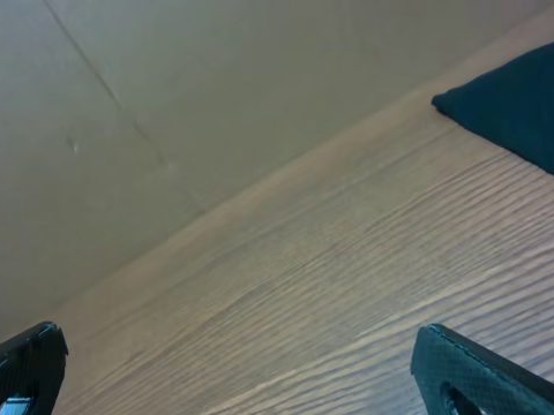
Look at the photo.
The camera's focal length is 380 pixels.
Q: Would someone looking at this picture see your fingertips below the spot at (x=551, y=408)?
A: no
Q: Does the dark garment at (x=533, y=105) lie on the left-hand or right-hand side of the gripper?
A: right
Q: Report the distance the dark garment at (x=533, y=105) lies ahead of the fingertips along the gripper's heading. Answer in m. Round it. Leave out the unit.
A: 0.32
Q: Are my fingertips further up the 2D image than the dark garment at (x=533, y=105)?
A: no
